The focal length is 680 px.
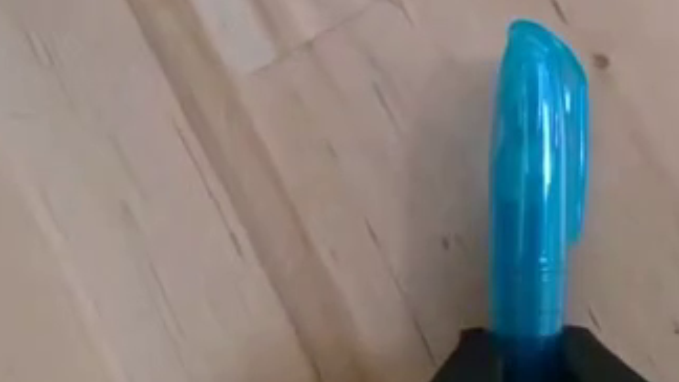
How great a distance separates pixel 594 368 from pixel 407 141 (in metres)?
0.041

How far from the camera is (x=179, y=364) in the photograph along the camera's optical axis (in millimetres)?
106

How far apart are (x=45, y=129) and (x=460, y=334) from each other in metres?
0.070

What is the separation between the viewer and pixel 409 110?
3.94 inches

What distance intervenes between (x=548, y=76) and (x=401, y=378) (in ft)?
0.155

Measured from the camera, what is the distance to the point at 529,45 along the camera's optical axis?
0.299 ft

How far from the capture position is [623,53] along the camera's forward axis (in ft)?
0.306

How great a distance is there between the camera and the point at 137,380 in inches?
4.21

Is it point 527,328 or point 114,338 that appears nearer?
point 527,328

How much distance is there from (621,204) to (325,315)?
0.046 m

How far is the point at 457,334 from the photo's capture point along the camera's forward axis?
9.6cm

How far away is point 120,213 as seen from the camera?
10.9cm

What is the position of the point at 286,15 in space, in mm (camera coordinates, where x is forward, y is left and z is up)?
(106, 7, 26)

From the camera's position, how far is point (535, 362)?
8.8cm

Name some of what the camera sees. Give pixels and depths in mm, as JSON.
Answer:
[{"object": "teal marker", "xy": [535, 179], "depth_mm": 87}]

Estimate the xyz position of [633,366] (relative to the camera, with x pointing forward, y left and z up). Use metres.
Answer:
(0.089, -0.042, -0.025)
